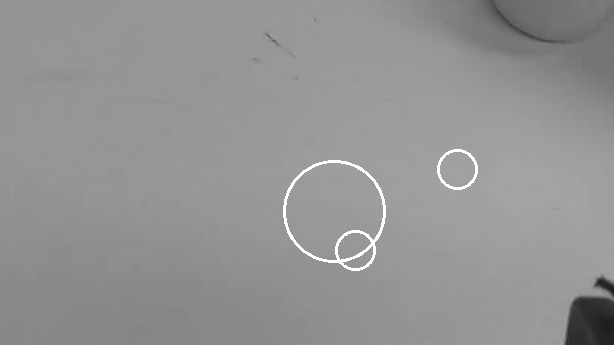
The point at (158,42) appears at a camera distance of 0.291 metres.
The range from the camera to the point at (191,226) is 0.246 metres.
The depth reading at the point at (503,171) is 0.295 metres.
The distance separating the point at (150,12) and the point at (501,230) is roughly 0.136 metres.
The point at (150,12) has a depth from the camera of 0.299 metres.
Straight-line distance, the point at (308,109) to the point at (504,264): 0.079 metres.
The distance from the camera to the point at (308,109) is 0.289 metres.
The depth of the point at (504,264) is 0.268 metres.
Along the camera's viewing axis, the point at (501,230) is 0.277 metres out.
